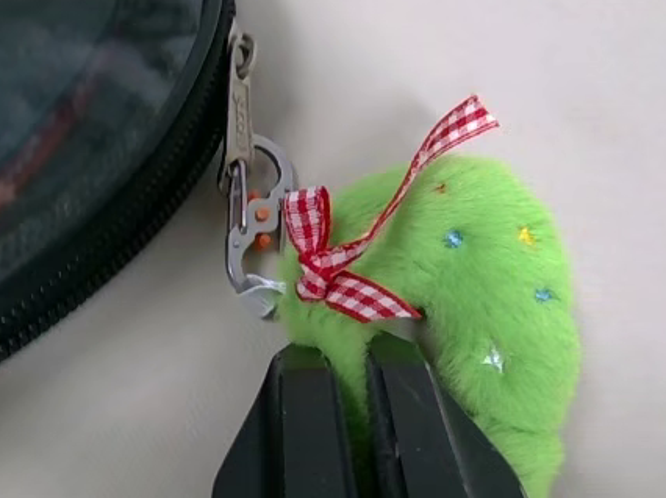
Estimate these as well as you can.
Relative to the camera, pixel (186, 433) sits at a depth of 9.7cm.
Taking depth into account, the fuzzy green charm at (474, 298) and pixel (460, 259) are 0.7cm apart.
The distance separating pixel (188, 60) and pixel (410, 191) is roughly 4.4cm.
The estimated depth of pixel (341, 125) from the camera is 13.2cm.
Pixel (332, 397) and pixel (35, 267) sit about 4.6cm from each other.
